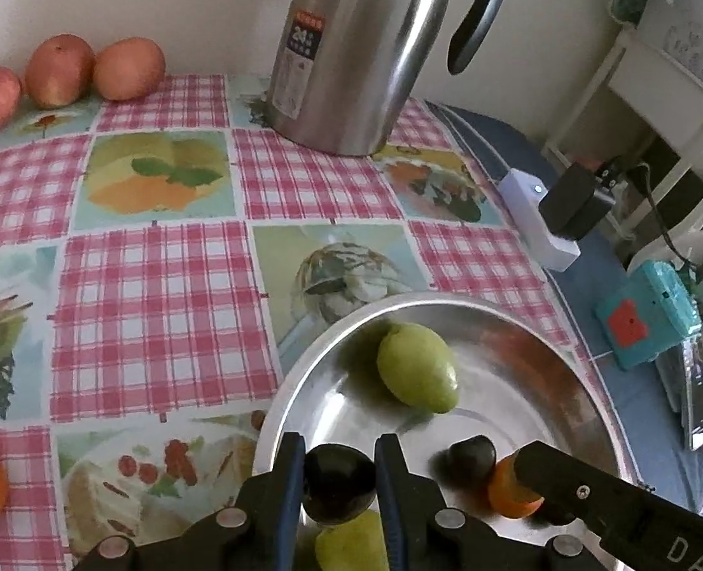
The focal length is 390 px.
How far does the dark round plum @ [338, 484] lie from the point of view of this shot in centimeters? Format: JSON
Answer: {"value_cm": 10.5}
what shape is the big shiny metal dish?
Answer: it's round.
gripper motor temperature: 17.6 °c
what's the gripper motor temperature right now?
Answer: 17.6 °c
What's the z-distance of the surface at [59, 381] from the camera in centimeters? Format: JSON
Answer: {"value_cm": 14.9}
Along the viewing direction, how far away is the surface at [322, 22] in centimeters? Format: JSON
Answer: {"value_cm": 24.2}
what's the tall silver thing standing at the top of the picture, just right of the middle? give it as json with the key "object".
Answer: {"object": "metal thermos or jug"}
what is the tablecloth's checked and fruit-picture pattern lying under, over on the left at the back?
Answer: it's under some reddish round fruits.
